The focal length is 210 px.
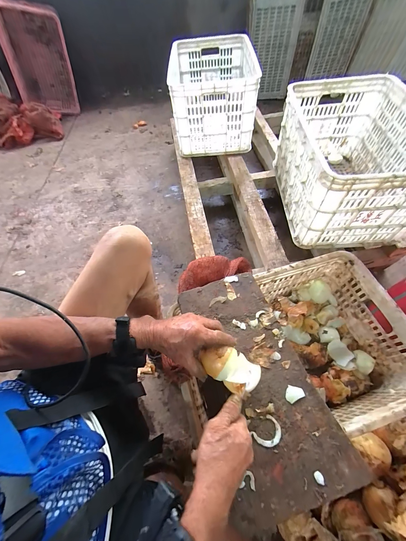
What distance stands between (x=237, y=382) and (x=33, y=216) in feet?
4.09

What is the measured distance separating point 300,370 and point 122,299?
1.265 feet

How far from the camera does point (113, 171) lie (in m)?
1.26

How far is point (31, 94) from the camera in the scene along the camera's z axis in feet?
5.02

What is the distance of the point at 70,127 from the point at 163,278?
4.663 ft

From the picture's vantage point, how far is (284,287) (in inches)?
26.01

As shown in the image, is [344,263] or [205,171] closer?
[344,263]

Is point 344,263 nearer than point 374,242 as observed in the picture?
Yes

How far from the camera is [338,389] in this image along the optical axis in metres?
0.53

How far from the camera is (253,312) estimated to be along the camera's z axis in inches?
19.31

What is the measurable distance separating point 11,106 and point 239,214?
1.56m

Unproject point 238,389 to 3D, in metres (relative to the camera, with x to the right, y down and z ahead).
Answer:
(0.063, 0.211, 0.380)

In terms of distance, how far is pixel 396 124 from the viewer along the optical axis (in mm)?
710

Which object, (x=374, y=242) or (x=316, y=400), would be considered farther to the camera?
(x=374, y=242)

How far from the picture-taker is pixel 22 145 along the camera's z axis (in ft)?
4.60

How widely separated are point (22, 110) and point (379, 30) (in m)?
2.31

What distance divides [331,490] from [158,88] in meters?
2.50

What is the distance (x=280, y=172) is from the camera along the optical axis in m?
0.90

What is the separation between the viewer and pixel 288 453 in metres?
0.36

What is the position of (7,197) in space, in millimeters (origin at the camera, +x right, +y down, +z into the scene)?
(-1059, -399, 1167)

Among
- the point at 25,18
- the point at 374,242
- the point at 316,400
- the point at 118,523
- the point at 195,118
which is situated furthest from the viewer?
the point at 25,18

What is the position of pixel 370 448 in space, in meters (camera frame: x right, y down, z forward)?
(0.344, 0.367, 0.442)

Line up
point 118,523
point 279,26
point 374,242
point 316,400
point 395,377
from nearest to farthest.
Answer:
1. point 118,523
2. point 316,400
3. point 395,377
4. point 374,242
5. point 279,26
